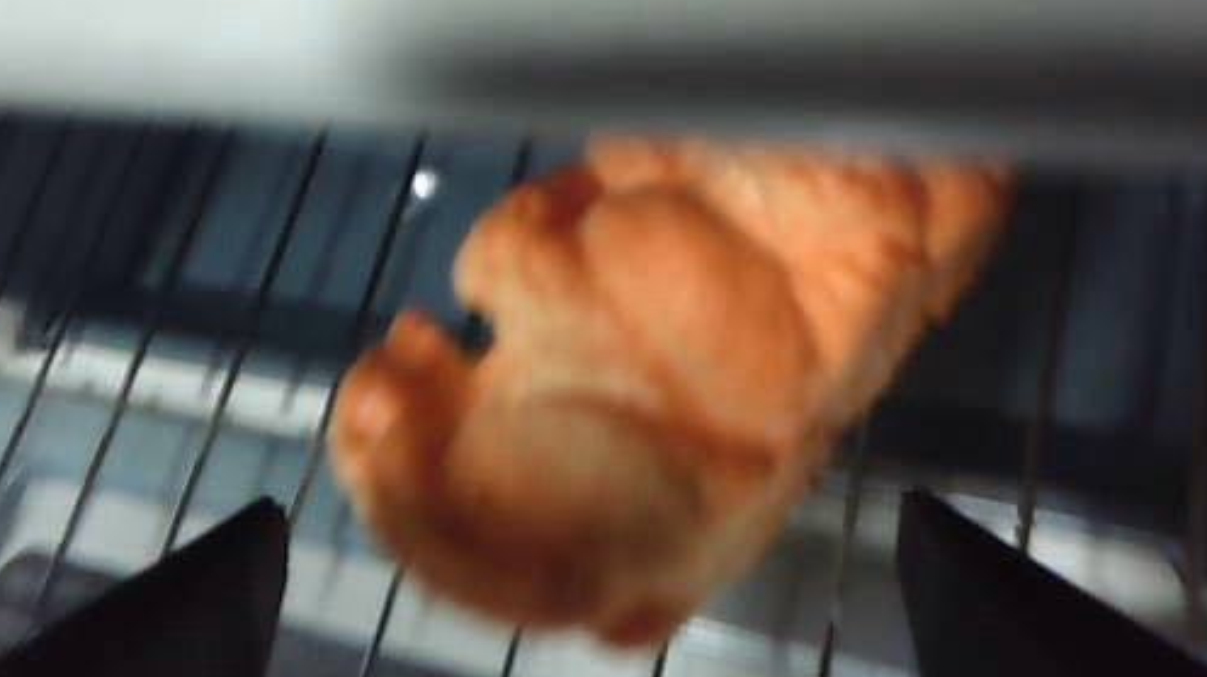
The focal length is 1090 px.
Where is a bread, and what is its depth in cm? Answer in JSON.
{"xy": [644, 382], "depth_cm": 12.3}
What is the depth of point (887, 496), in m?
0.198
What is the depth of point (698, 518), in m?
0.124
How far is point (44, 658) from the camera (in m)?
0.086
